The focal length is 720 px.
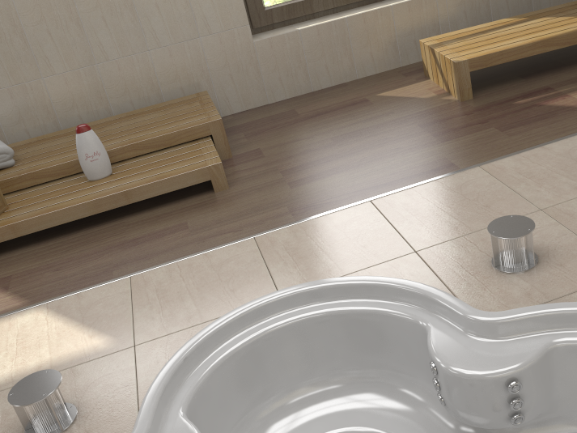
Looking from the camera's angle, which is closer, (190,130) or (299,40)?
(190,130)

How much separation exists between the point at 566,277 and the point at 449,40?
2.25 meters

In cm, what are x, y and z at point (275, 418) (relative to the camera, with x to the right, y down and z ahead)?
(-4, 68, 247)

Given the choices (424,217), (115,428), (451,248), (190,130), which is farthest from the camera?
(190,130)

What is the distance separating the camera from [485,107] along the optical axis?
360 cm

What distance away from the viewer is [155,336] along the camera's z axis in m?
2.42

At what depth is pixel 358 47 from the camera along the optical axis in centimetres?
445

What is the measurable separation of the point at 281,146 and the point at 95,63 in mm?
1243

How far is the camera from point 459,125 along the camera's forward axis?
3.46 m

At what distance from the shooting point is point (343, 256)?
2.60m

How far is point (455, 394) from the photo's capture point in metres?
2.04

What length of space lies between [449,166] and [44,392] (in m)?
1.84

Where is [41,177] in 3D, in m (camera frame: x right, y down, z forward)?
(-1.20, -0.19, 3.59)

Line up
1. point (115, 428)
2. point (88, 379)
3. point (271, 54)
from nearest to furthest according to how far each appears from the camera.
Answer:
point (115, 428) → point (88, 379) → point (271, 54)

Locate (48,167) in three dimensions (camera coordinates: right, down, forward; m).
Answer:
(-1.17, -0.24, 3.58)

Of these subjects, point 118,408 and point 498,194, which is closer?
point 118,408

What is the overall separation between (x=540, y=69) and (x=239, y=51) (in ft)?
5.77

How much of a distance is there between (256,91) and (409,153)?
4.73 ft

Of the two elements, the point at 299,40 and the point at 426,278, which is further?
the point at 299,40

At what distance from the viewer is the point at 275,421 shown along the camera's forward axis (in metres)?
2.46

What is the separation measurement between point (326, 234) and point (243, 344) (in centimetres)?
61

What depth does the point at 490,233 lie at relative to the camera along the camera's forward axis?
88.7 inches

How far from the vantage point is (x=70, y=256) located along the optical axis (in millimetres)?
3125
